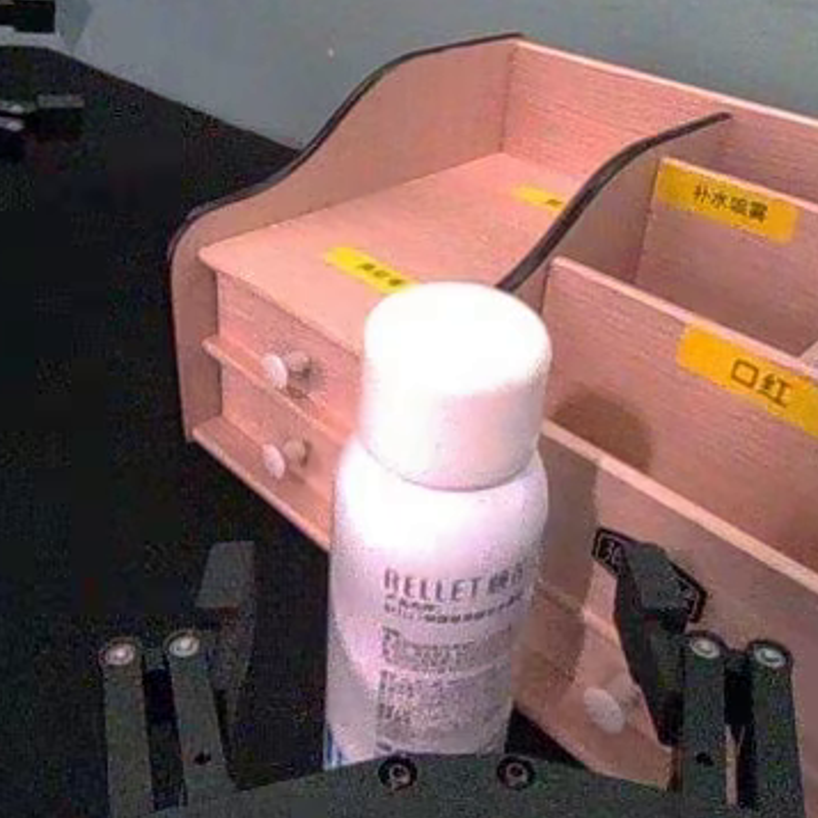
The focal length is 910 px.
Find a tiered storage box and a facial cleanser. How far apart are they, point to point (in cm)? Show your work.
Tiered storage box: pixel (425, 230), depth ≈ 35.2 cm
Facial cleanser: pixel (434, 537), depth ≈ 16.4 cm
Difference across the image ≈ 6.7 cm
Depth difference = 35.2 − 16.4 = 18.8 cm
Straight-line distance = √(difference across the image² + depth difference²) = √(6.7² + 18.8²) = 20.0 cm
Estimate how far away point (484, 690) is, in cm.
18.8
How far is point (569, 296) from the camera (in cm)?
28.3
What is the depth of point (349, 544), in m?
0.174
